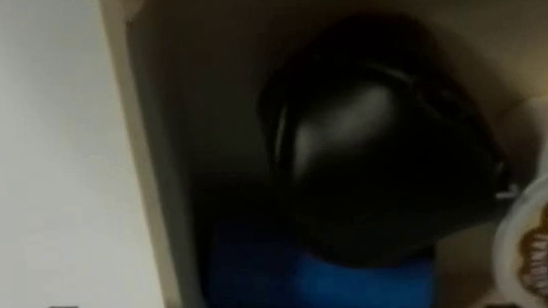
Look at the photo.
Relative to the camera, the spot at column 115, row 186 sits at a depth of 9.2 inches.
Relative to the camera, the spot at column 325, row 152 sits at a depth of 7.4 inches.
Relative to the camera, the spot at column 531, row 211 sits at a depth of 7.9 inches.
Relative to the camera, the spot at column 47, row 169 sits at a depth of 9.1 inches.
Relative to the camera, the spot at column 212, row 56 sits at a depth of 8.4 inches.
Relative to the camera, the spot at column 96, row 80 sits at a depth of 8.5 inches.
